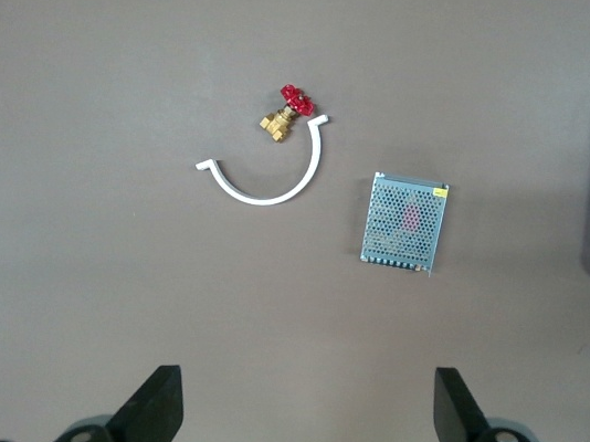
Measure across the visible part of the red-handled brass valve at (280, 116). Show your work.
Physical size ≈ 7.3 cm
Edges: (266, 131), (303, 93)
Apparent size = sqrt((303 - 266)^2 + (131 - 93)^2) = 53 px
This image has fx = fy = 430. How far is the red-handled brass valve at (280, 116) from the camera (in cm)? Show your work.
Distance from the camera = focal length * physical size / apparent size = 430 * 7.3 / 53 = 59.2 cm
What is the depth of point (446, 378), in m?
0.139
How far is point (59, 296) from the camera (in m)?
0.687
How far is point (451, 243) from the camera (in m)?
0.619
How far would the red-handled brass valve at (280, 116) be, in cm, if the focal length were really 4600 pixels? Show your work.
Distance from the camera = focal length * physical size / apparent size = 4600 * 7.3 / 53 = 633.6 cm
